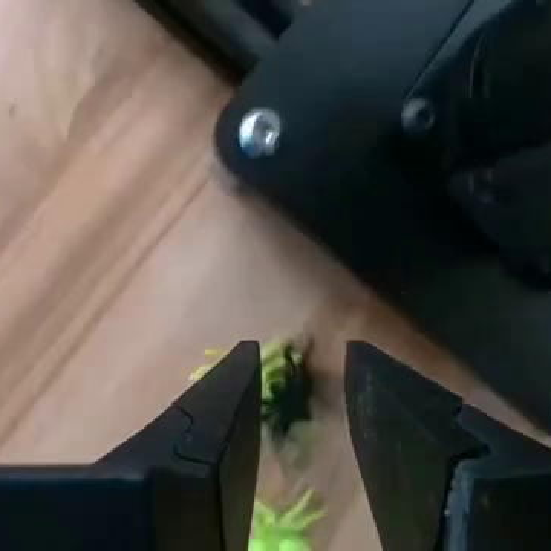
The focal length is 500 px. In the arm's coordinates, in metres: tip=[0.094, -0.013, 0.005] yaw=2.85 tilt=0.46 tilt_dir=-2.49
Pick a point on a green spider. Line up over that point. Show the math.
Green spider: pixel (276, 528)
Spot straight below the gripper: (280, 346)
Error right in the picture: about -0.002 m
Error up in the picture: about -0.046 m
Picture right, in the arm's axes = (cos(yaw), sin(yaw)) = (cos(2.85), sin(2.85)) = (-0.958, 0.287)
Picture up, in the arm's axes = (-sin(yaw), cos(yaw)) = (-0.287, -0.958)
Move = error right * picture right + error up * picture up = -0.002 * (-0.958, 0.287) + (-0.046) * (-0.287, -0.958) = (0.015, 0.043) m
Goal = tip + move = (0.094, -0.013) + (0.015, 0.043) = (0.109, 0.030) m
Distance to move = sqrt(0.015^2 + 0.043^2) = 0.046 m
Lined up before the move (within 0.02 m)? 0.046 >= 0.02, so no
